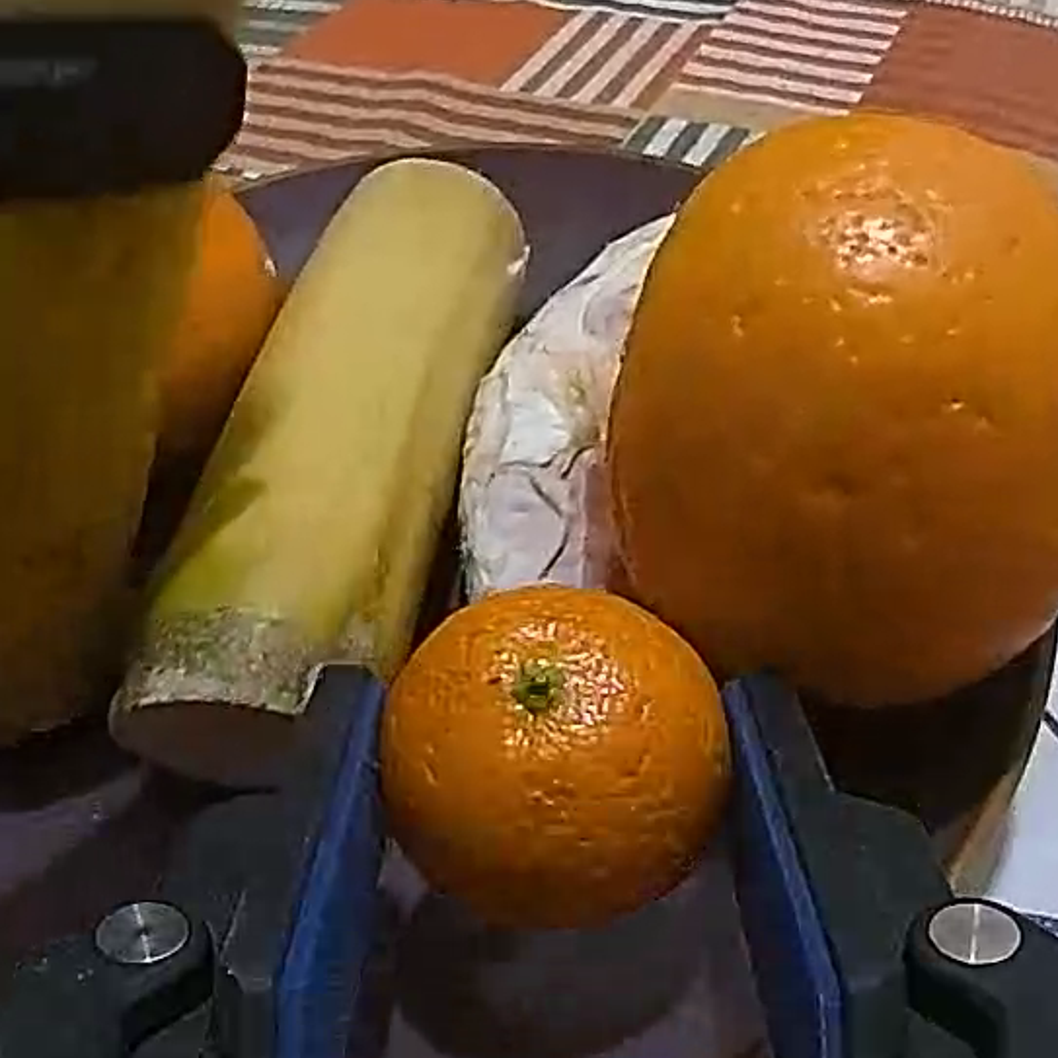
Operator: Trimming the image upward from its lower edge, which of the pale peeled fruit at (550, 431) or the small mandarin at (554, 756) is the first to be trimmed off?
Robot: The small mandarin
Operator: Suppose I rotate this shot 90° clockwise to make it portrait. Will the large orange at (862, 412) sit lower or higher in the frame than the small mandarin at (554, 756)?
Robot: Lower
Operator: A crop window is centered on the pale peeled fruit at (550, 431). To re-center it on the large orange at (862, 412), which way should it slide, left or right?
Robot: Right
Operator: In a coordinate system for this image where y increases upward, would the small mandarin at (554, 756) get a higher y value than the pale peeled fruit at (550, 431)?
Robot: No
